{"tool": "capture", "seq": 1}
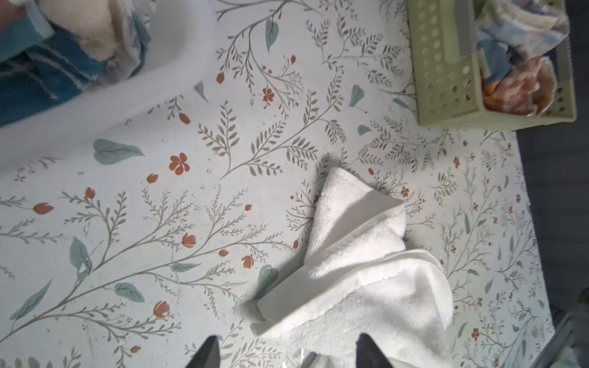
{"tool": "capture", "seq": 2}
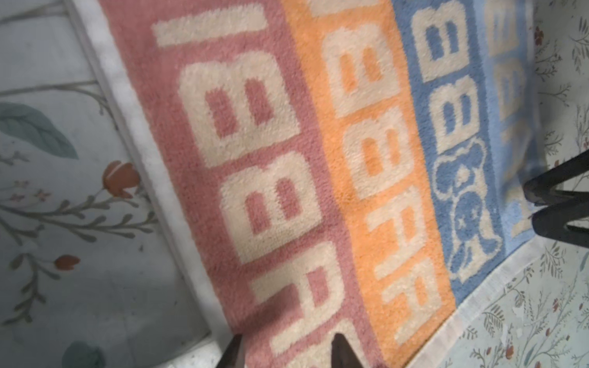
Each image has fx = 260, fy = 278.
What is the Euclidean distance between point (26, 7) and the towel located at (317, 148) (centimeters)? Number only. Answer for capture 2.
10.4
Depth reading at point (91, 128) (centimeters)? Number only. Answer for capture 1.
10.8
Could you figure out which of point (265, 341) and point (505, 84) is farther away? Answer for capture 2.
point (505, 84)
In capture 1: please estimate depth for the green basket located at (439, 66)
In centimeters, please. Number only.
34.5
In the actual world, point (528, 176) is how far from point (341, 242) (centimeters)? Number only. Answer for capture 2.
17.4
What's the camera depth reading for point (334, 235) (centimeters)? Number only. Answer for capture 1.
27.5
